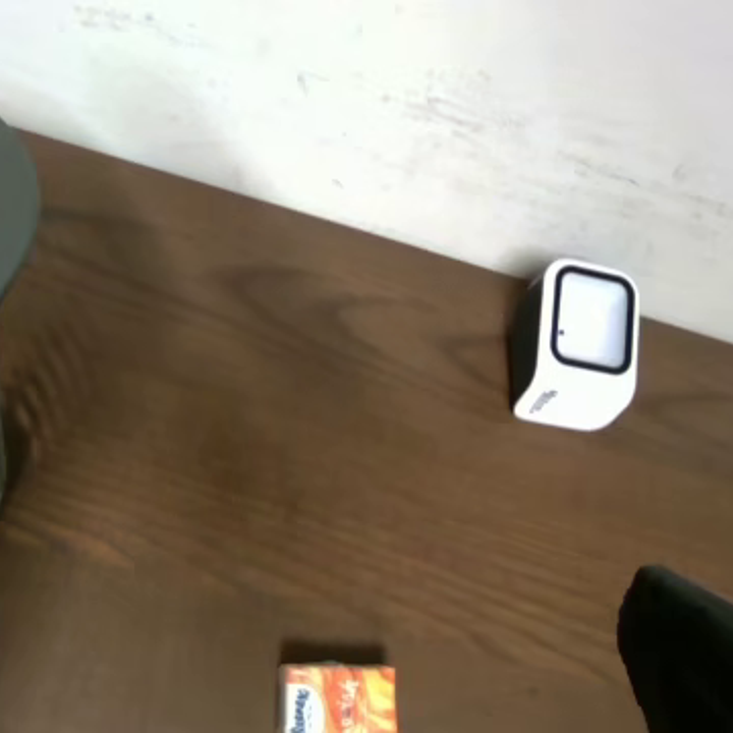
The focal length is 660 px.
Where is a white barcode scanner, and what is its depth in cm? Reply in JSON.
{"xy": [575, 328], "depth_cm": 53.4}
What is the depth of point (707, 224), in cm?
55.5
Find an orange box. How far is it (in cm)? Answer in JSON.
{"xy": [341, 699], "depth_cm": 40.5}
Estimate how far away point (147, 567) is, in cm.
44.9
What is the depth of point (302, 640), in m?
0.447
